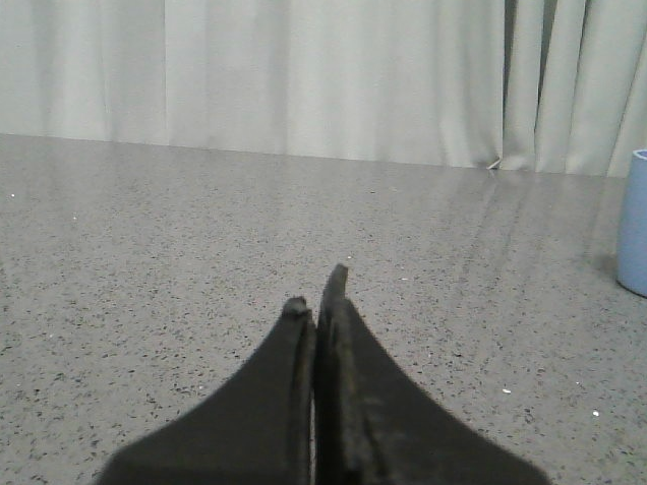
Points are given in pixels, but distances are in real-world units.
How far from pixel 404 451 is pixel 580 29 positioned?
839 millimetres

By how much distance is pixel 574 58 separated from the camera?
74.6 centimetres

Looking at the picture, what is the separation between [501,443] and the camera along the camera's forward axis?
0.237 m

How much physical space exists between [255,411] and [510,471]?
0.109ft

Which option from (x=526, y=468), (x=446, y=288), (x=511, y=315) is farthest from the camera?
(x=446, y=288)

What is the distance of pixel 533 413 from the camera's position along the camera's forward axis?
10.16 inches

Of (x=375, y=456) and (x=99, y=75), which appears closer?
(x=375, y=456)

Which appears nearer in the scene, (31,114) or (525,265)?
(525,265)

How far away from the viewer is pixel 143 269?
37.5cm

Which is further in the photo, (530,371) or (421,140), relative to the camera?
(421,140)

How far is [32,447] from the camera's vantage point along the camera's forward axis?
0.214 meters

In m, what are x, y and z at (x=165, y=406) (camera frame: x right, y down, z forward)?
(-0.075, 0.078, 0.243)

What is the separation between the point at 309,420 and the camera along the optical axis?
0.288 feet

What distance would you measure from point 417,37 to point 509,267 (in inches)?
17.07

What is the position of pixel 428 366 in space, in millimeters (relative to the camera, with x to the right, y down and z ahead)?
(60, 70, 288)

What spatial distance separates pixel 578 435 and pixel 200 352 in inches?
7.77

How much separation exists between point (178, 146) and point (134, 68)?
0.127m

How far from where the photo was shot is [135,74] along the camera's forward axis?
732 millimetres

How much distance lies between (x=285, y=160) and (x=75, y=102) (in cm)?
32.8

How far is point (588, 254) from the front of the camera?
1.550 feet

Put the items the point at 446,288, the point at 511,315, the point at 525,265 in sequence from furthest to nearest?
the point at 525,265, the point at 446,288, the point at 511,315

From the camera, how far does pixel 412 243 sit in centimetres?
46.5

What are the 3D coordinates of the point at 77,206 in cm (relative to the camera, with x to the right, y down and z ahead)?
(-24.1, -3.5, 49.2)
